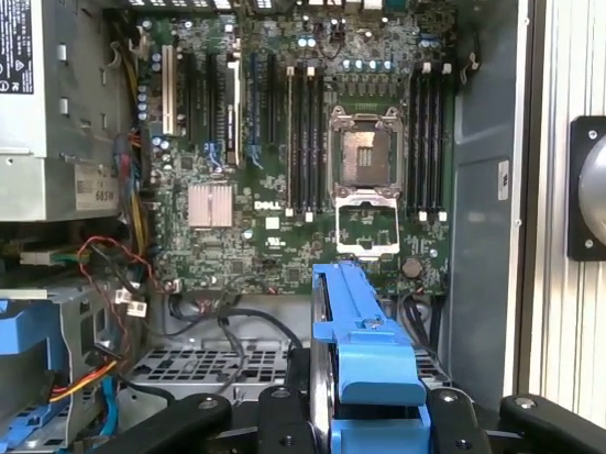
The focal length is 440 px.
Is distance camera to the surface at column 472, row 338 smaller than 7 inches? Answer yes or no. no
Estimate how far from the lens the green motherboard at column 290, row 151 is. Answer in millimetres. 456 millimetres
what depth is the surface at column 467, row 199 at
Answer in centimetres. 42.0 centimetres
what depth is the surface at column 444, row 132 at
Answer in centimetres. 45.8 centimetres
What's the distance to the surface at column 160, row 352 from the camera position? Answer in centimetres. 46.8 centimetres
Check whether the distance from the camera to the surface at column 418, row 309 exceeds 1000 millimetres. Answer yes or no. no
